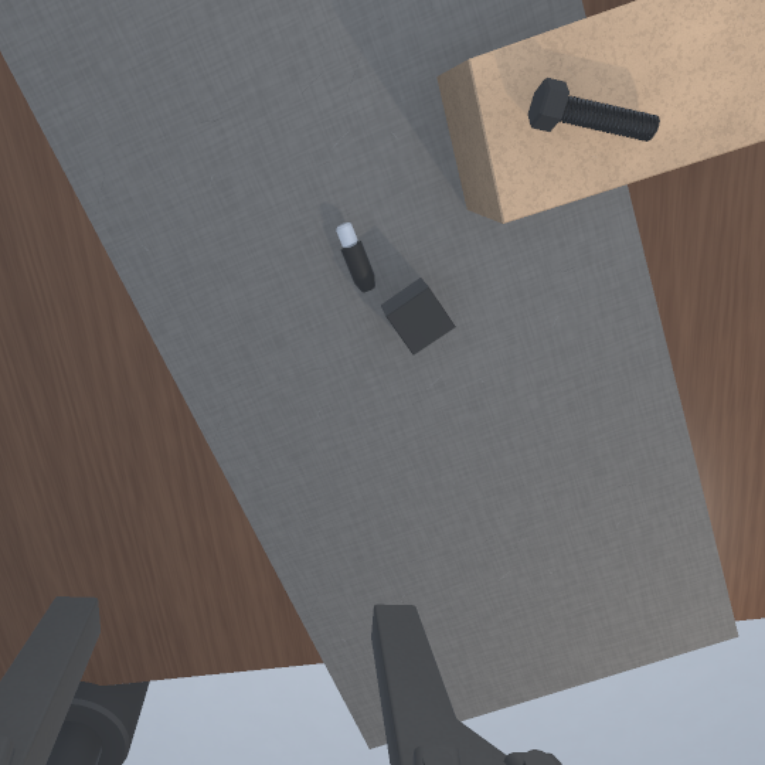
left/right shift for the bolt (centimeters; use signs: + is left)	-14.3
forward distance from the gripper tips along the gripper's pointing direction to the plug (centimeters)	28.4
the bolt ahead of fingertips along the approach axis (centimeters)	20.3
